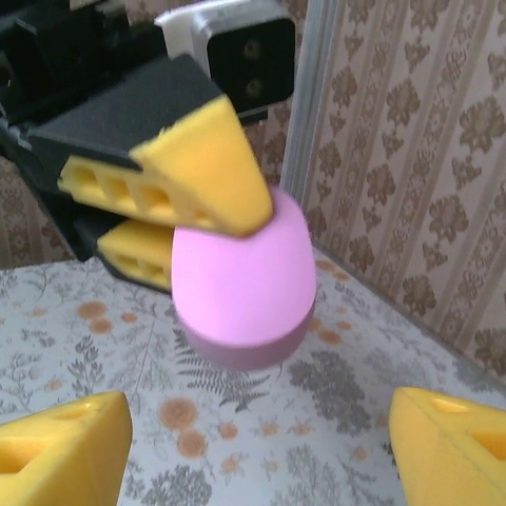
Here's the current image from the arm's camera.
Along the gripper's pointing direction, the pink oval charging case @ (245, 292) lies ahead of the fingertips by 2.1 centimeters.
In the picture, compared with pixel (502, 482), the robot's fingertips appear higher.
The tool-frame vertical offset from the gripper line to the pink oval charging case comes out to 1.8 centimeters up.
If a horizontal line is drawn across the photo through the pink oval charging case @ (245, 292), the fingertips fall below it.
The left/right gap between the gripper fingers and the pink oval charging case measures 0.4 centimeters left.
